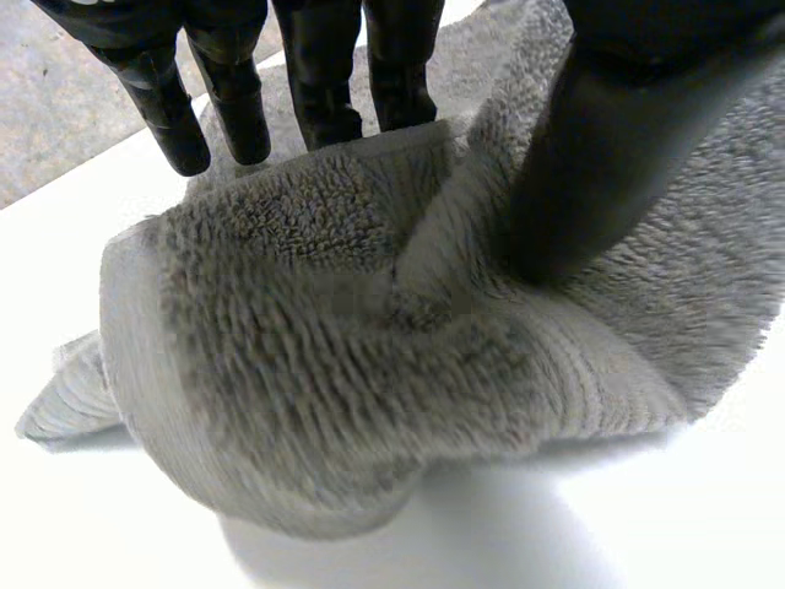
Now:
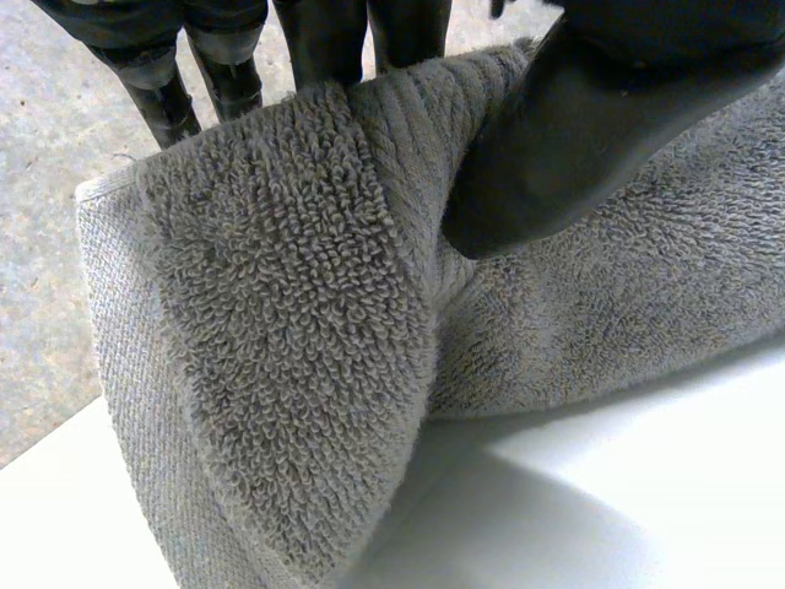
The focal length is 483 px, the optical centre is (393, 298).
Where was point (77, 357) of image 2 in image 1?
[26, 136]
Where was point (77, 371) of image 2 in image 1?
[27, 151]
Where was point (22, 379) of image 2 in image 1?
out of view
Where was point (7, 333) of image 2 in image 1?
out of view
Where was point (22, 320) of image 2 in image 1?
out of view
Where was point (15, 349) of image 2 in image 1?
out of view
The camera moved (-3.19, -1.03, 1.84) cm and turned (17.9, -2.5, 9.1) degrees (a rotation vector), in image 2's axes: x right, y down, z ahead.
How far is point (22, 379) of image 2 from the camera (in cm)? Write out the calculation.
In image 1: out of view, so can't triangulate
Depth: about 54.6 cm
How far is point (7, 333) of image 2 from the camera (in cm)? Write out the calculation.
In image 1: out of view, so can't triangulate
Depth: about 53.6 cm
